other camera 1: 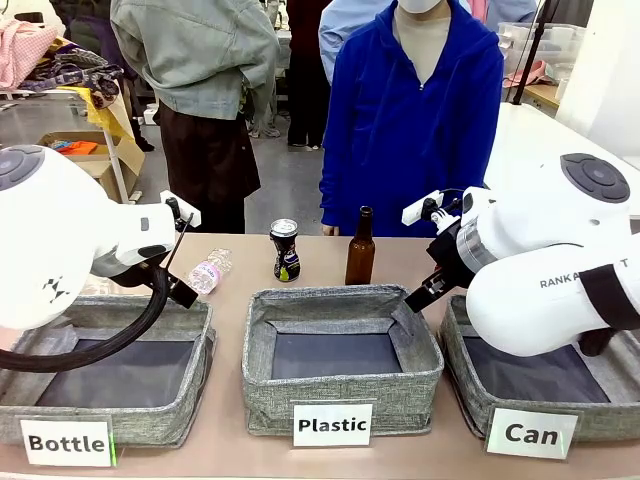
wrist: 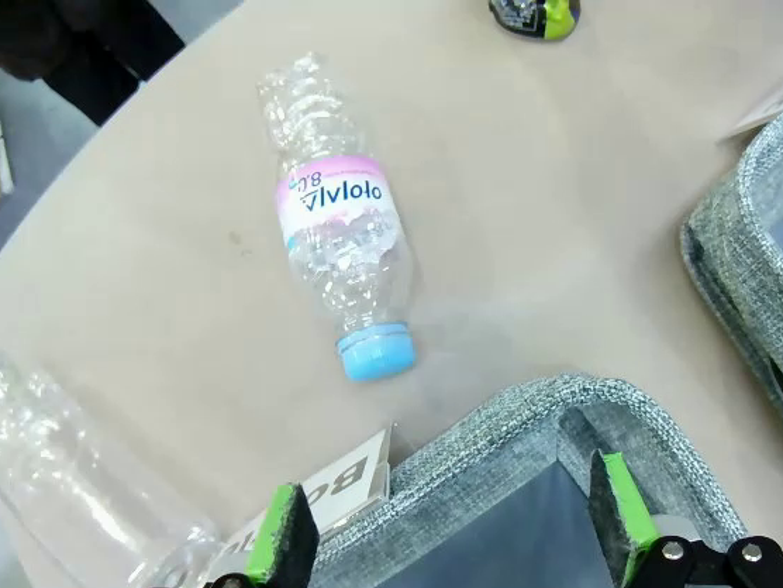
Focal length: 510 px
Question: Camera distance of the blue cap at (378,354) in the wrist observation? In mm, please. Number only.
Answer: 219

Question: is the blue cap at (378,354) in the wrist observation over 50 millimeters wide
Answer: No

